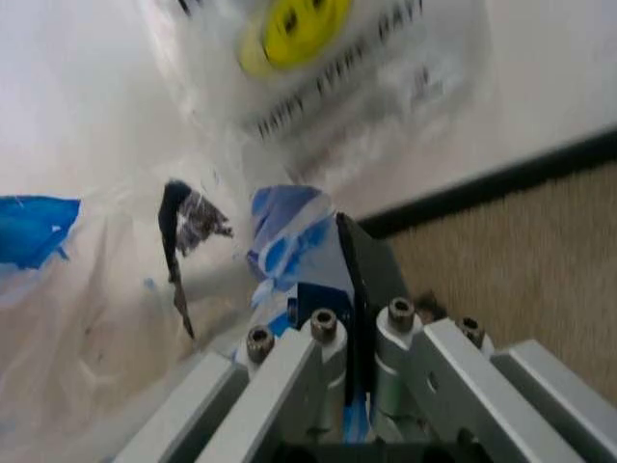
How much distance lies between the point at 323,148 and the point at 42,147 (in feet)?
1.721

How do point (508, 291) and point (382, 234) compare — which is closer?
point (508, 291)

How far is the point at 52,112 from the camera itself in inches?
20.43

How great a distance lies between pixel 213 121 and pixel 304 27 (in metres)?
0.150

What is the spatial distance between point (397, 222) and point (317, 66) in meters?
0.299

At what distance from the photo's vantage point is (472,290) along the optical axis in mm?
481

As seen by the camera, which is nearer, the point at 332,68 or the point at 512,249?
the point at 332,68

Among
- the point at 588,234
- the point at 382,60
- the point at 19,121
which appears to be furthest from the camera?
the point at 19,121

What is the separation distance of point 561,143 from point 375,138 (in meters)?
0.294

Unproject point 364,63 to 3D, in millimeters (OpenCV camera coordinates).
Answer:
(71, -147, 361)

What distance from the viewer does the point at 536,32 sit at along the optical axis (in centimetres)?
37.5

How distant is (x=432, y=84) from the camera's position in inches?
14.29

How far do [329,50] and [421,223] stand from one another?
320 millimetres

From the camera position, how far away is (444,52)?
0.343 m

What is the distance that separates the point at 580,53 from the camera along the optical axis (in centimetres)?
38.5

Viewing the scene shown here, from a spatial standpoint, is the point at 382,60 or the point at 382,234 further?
the point at 382,234

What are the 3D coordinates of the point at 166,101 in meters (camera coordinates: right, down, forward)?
(-0.212, -0.152, 0.483)

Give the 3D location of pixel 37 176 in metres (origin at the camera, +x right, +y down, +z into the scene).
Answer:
(-0.526, -0.084, 0.615)

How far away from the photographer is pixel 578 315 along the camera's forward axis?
40.0 cm

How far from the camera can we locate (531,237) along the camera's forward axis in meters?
0.473

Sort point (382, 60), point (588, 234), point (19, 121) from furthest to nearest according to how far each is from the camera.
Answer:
point (19, 121) > point (588, 234) > point (382, 60)

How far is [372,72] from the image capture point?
367 millimetres

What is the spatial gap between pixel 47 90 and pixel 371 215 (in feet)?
1.829
